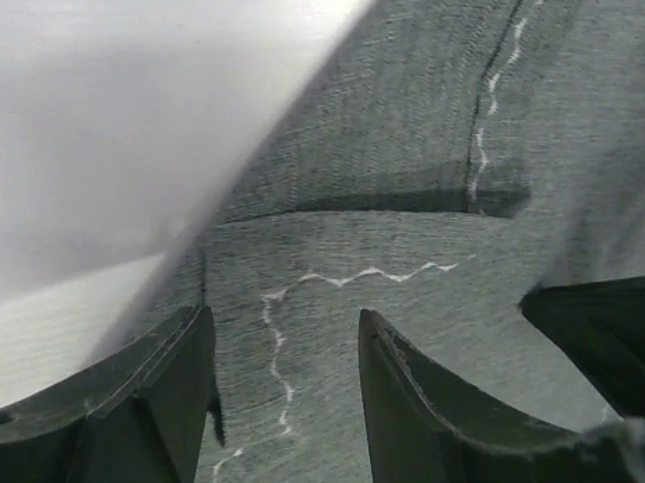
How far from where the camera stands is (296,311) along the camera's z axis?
0.632 feet

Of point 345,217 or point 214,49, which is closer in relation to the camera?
point 214,49

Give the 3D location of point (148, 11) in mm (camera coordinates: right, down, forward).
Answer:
(-43, -56, 133)

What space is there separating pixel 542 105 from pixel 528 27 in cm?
3.7

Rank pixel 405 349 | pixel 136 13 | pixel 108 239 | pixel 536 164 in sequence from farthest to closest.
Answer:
pixel 536 164
pixel 108 239
pixel 136 13
pixel 405 349

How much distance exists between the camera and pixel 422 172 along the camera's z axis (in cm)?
20.6

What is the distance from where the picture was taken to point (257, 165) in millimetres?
168

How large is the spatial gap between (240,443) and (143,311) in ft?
0.254

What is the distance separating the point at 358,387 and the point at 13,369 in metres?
0.140

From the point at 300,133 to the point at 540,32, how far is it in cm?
10.1

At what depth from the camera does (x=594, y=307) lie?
256mm

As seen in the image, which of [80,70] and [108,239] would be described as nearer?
[80,70]

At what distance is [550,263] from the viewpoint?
28.3cm

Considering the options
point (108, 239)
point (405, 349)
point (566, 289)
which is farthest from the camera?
point (566, 289)

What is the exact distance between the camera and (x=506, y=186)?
0.236 meters

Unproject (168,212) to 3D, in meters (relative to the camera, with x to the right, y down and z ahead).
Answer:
(-0.046, -0.008, 0.160)

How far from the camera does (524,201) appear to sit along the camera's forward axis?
0.248 metres

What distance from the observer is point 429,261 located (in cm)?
22.5

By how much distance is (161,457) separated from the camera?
0.318 ft

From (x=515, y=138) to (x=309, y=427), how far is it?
0.151 meters

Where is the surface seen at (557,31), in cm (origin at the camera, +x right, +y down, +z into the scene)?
(8.7, -7.8, 20.7)

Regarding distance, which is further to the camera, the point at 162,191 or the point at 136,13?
the point at 162,191

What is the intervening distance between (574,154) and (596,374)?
103mm
